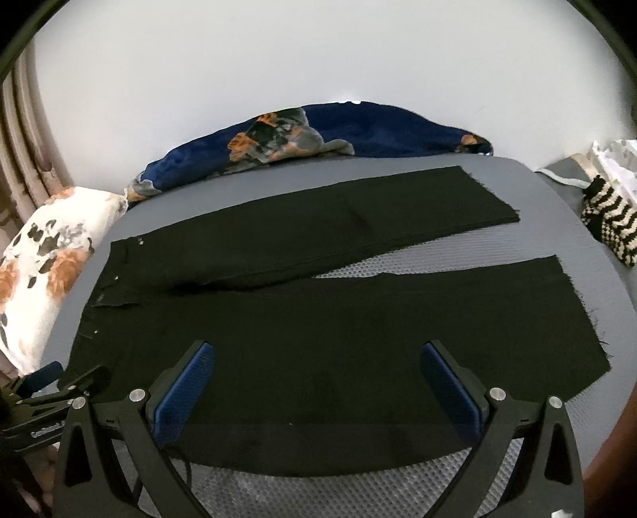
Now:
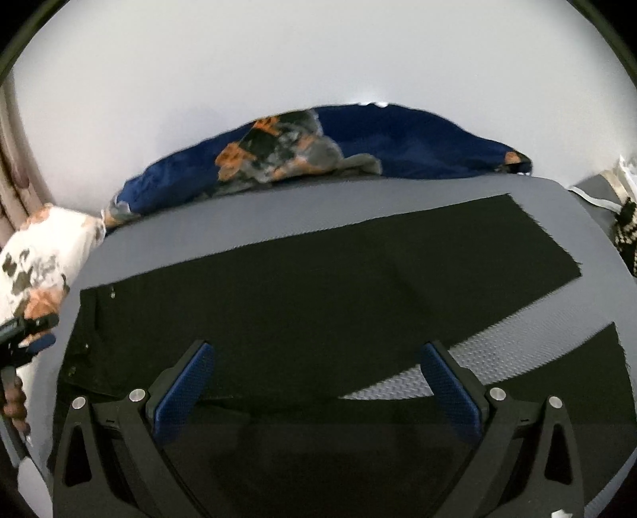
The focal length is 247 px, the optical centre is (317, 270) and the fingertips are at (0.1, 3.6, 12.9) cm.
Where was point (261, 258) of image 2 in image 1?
[260, 208]
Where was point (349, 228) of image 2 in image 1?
[326, 188]
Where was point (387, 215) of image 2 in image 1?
[354, 179]
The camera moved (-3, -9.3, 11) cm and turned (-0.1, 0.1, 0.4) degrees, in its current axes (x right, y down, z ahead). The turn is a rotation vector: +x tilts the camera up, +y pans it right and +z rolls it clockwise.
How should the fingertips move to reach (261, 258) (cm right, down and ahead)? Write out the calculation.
In image 1: (260, 208)
Lens distortion: too large to triangulate
Estimated depth ≈ 30.0 cm
Right of the camera = (x - centre x) × depth / focal length = (261 - 317) × 30.0 / 247 = -6.8 cm
Down from the camera = (y - centre y) × depth / focal length = (258 - 270) × 30.0 / 247 = -1.5 cm
Offset = (right, down, depth) - fingertips = (-6.8, -1.5, 30.0) - (0.1, 3.6, 12.9) = (-6.9, -5.1, 17.1) cm
If I closed now, would that point be between the fingertips? no
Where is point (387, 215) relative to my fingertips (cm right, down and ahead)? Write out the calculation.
In image 1: (354, 179)
Lens distortion: too large to triangulate
Estimated depth ≈ 32.6 cm
Right of the camera ≈ 9.7 cm
Down from the camera ≈ -7.6 cm
Offset = (right, down, depth) - fingertips = (9.7, -7.6, 32.6) - (0.1, 3.6, 12.9) = (9.6, -11.2, 19.7) cm
If I closed now, would that point be between the fingertips? no
